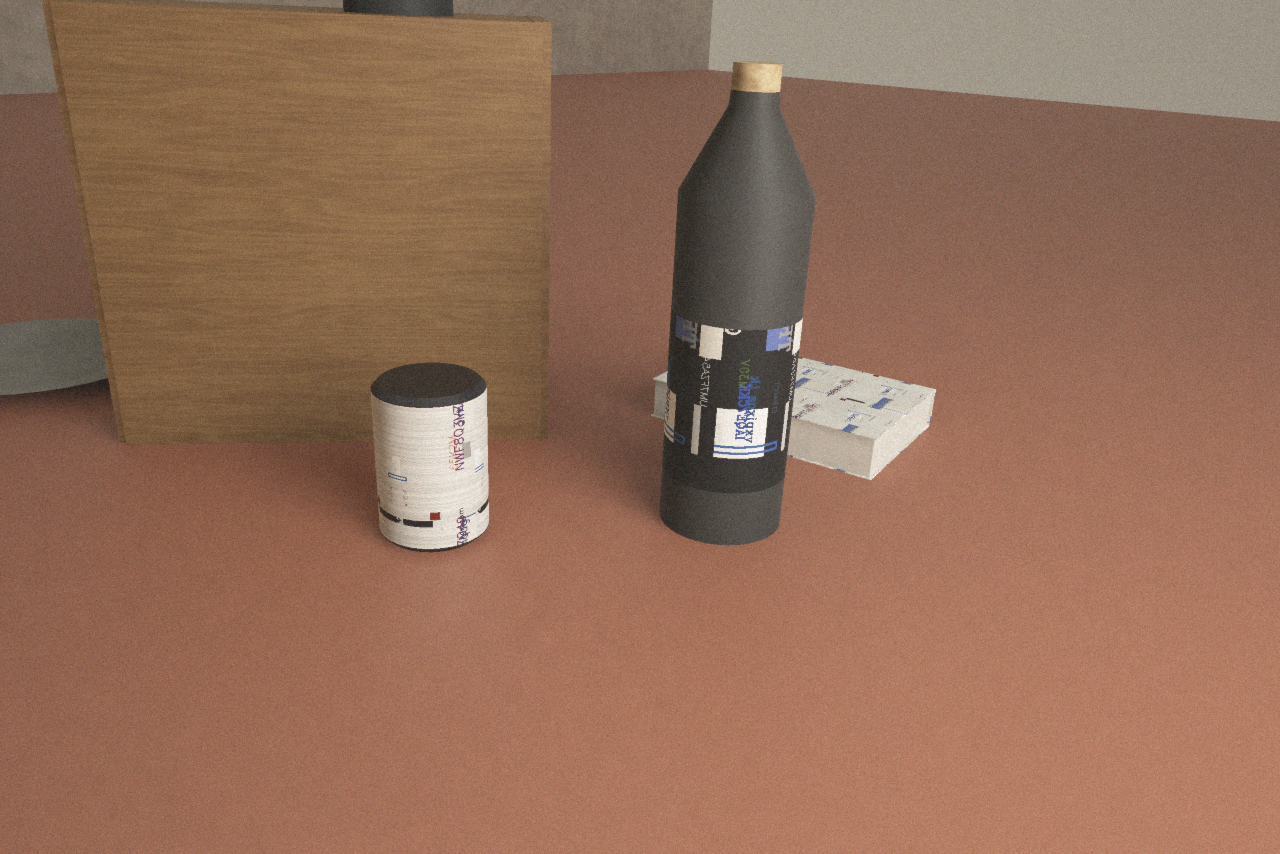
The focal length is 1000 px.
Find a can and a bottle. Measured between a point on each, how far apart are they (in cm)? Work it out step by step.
Can: pixel (431, 455), depth ≈ 62.9 cm
Bottle: pixel (736, 320), depth ≈ 62.4 cm
Gap across the image ≈ 21.0 cm
Depth gap = 62.9 - 62.4 = 0.5 cm
Straight-line distance = √(gap across the image² + depth gap²) = √(21.0² + 0.5²) = 21.0 cm
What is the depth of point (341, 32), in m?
0.695
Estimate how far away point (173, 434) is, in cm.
79.4
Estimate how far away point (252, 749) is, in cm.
48.3
